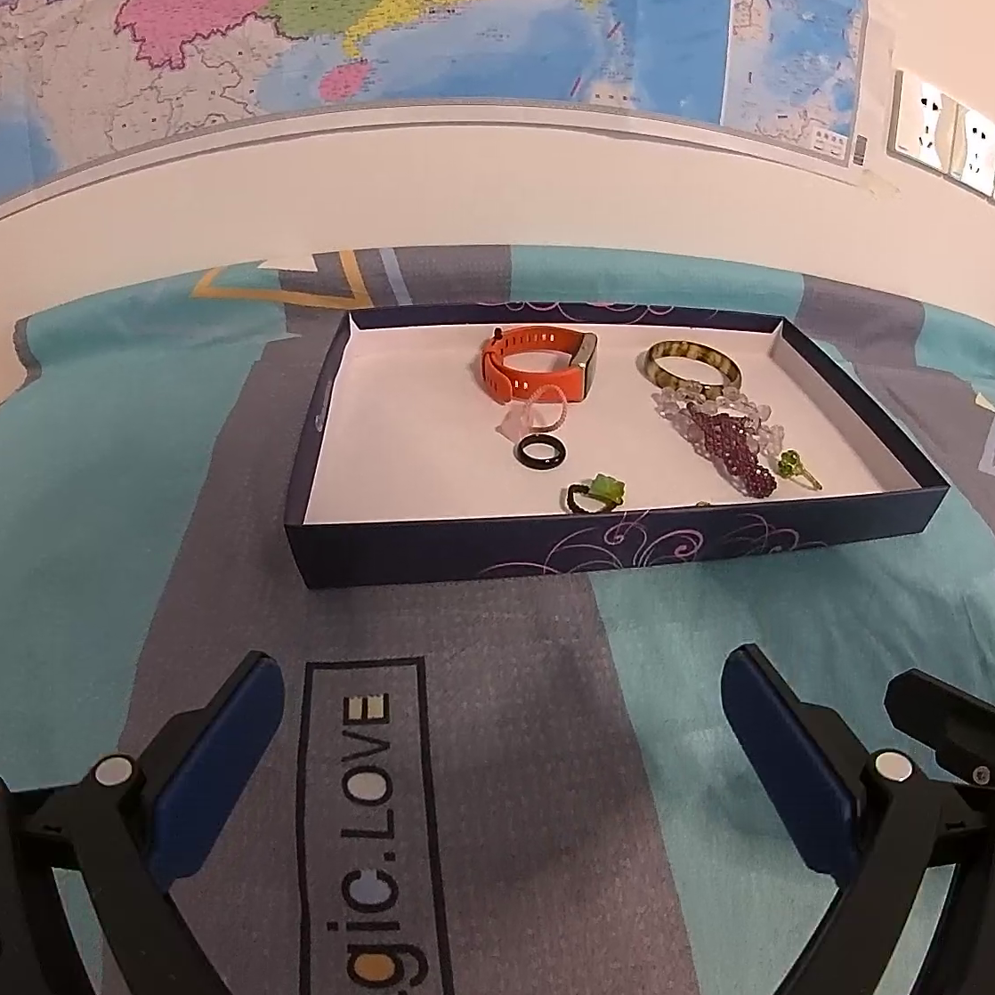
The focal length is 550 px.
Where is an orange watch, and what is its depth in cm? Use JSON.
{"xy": [542, 337], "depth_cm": 31.8}
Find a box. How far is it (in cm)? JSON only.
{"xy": [408, 486], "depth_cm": 23.2}
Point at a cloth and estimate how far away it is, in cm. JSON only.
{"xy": [607, 900], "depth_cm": 11.5}
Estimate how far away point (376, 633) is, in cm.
17.9
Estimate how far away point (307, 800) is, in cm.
13.2
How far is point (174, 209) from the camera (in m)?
0.321
